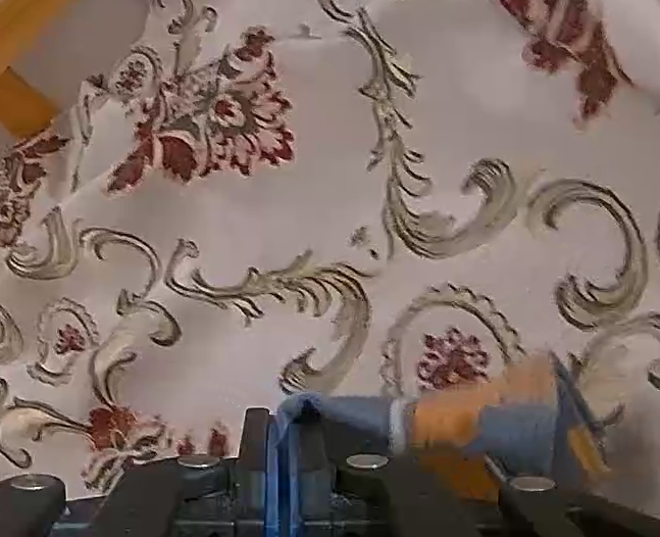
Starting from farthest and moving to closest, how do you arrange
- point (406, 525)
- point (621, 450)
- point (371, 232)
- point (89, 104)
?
point (89, 104)
point (371, 232)
point (621, 450)
point (406, 525)

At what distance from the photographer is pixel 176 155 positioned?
45.1 centimetres

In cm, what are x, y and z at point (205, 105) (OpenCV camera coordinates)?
(-7.3, -9.6, 44.0)

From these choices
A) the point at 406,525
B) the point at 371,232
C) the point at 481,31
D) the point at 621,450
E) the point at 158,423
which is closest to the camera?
the point at 406,525

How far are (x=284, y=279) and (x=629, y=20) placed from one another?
0.822 feet

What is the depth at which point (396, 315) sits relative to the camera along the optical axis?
0.338m

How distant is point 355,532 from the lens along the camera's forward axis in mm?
94

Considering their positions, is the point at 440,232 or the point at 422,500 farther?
the point at 440,232

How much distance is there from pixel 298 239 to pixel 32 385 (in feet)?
0.673

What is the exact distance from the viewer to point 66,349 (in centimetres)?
47.6

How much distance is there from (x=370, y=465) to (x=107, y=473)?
0.379 meters

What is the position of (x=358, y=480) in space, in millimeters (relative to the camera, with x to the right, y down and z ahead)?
(4, 29, 102)

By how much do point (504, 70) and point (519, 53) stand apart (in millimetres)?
12

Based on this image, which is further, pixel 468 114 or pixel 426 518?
pixel 468 114

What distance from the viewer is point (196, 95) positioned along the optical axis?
1.449ft

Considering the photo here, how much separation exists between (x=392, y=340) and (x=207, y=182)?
0.177 meters

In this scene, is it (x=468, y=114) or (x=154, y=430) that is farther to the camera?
(x=154, y=430)

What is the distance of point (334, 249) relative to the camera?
404 millimetres

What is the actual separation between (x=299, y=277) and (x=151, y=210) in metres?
0.113

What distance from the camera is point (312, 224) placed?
423 mm

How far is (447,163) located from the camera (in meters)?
0.366

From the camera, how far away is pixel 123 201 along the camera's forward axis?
467 millimetres

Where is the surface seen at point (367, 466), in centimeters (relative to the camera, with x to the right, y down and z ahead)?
(0.5, 2.7, 10.3)
